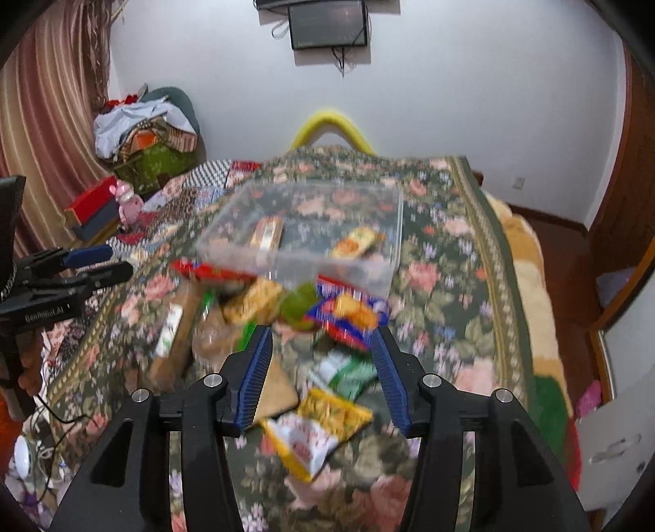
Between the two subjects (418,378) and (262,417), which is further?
(262,417)

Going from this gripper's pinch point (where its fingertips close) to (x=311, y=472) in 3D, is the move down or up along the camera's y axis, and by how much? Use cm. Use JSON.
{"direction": "down", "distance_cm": 11.0}

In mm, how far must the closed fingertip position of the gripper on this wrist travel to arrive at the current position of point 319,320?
88

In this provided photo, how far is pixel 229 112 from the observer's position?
132.1 centimetres

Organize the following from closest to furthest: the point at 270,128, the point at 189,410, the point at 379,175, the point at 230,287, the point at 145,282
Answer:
the point at 189,410 → the point at 230,287 → the point at 145,282 → the point at 379,175 → the point at 270,128

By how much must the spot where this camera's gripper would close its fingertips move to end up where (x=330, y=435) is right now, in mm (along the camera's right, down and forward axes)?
(7, 90, 38)

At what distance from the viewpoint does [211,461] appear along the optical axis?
4.3 centimetres

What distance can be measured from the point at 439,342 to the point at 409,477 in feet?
0.476

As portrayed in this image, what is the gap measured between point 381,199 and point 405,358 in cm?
31.1

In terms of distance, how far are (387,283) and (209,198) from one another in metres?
0.885

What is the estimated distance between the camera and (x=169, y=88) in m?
1.160

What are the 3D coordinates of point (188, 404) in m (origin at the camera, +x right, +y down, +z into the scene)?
(-0.040, 0.040, 0.061)

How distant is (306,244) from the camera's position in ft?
1.270

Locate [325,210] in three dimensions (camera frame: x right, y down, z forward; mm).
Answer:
(8, -100, 408)

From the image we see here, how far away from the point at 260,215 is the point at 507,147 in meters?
1.562

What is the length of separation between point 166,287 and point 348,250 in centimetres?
30.1

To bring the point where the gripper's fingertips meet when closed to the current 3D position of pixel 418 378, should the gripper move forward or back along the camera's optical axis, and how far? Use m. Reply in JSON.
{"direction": "back", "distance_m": 0.052}

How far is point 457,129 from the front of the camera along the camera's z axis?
1.135 m

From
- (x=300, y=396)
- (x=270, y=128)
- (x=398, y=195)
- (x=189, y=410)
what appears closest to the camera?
(x=189, y=410)

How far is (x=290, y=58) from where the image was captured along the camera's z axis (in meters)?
1.035

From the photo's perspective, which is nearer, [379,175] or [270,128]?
[379,175]

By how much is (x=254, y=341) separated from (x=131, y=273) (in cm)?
15.8

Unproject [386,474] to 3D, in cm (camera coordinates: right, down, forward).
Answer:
(5.3, 16.2, 14.8)

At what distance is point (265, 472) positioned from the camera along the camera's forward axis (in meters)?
0.154

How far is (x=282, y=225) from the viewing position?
1.345 feet

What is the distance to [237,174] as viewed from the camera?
935 mm
